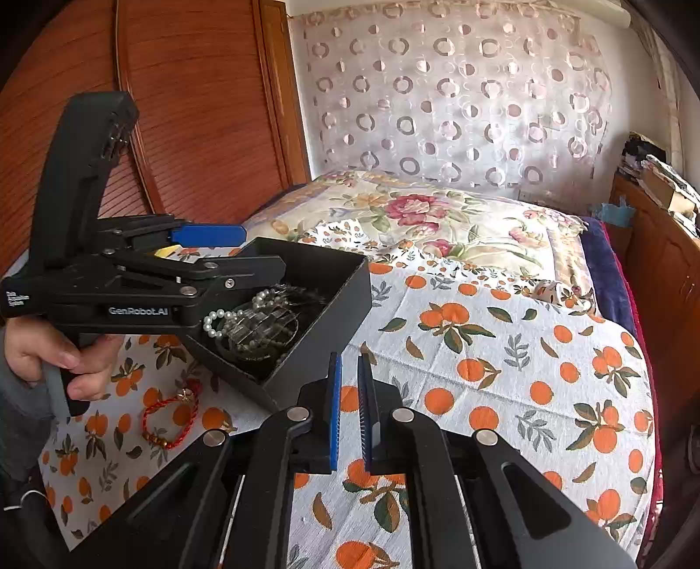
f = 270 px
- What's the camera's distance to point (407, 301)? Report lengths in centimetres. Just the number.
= 25
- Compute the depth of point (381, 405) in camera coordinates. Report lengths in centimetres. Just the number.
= 8
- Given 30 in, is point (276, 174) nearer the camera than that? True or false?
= false
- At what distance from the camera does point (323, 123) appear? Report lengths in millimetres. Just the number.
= 1907
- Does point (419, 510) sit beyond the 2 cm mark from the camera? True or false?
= true
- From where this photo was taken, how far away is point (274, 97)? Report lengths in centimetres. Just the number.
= 102
